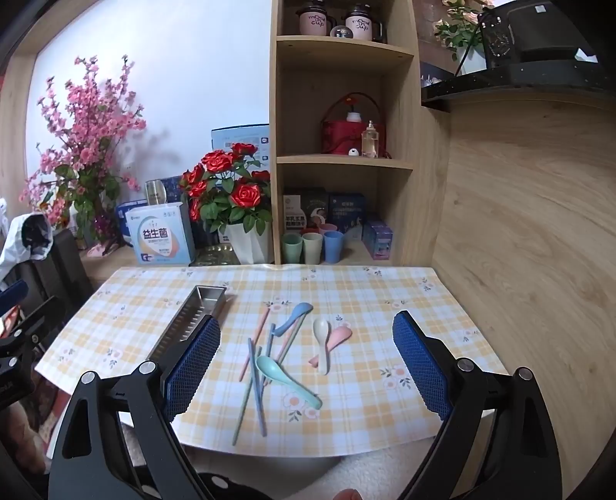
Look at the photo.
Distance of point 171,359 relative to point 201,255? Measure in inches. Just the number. 36.9
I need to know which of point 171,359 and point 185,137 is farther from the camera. point 185,137
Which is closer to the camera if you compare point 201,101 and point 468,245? point 468,245
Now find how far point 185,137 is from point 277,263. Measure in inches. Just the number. 29.4
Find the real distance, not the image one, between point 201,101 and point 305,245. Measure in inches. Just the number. 31.5
